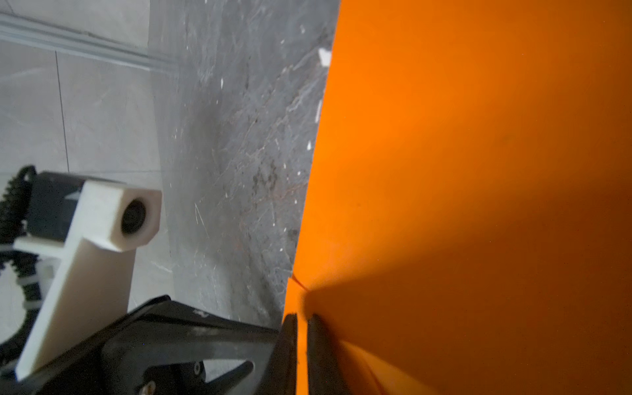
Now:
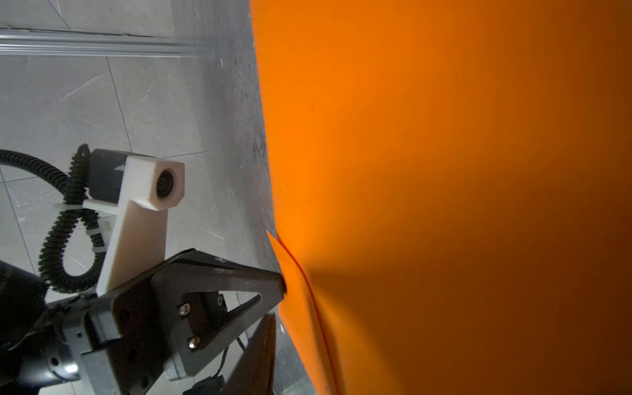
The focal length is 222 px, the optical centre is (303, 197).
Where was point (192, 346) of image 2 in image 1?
out of view
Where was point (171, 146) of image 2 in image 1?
[120, 161]
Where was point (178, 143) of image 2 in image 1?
[130, 158]
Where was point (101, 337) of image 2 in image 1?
out of view
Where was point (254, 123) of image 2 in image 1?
[263, 152]
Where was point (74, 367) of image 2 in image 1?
out of view
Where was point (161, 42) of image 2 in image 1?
[128, 51]
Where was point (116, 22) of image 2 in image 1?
[77, 19]
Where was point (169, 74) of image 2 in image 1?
[131, 84]
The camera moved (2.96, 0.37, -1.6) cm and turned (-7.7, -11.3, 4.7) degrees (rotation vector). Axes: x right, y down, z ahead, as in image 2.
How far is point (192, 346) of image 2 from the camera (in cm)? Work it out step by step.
Match in image 1: out of view, so can't triangulate
Depth ≈ 13.9 cm
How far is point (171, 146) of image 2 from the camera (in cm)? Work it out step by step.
Match in image 1: (120, 161)
Lens distortion: small
Without the rotation = (120, 161) rotated by (7.7, 11.3, -4.7) degrees = (178, 148)
Parallax in x = 178 - 171 = 7 px, too small to triangulate
Depth ≈ 64.8 cm
